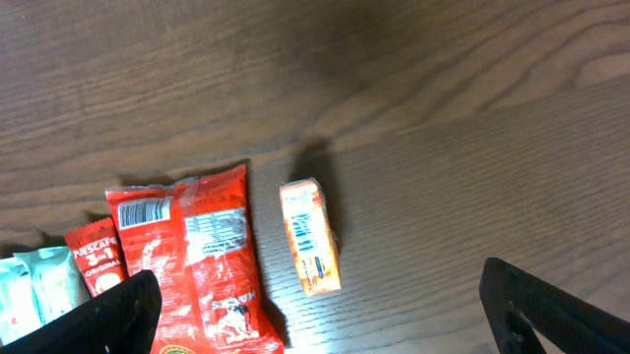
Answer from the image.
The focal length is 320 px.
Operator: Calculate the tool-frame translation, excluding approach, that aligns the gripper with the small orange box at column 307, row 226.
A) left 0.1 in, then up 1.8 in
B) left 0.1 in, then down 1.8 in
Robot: B
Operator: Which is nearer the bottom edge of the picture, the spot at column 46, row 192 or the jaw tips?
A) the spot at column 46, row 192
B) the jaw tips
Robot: B
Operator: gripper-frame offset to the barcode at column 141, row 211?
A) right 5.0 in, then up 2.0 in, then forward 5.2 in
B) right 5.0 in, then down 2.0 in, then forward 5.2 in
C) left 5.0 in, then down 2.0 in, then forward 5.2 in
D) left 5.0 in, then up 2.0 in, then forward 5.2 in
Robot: C
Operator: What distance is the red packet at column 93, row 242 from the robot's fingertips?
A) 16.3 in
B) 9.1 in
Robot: B
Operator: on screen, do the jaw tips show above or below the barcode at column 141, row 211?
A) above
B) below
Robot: B
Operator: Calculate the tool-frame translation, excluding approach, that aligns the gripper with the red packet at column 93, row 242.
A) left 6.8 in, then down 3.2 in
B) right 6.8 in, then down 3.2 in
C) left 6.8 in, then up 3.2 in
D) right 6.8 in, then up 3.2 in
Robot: A
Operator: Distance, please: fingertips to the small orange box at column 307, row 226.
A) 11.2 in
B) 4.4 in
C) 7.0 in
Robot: B
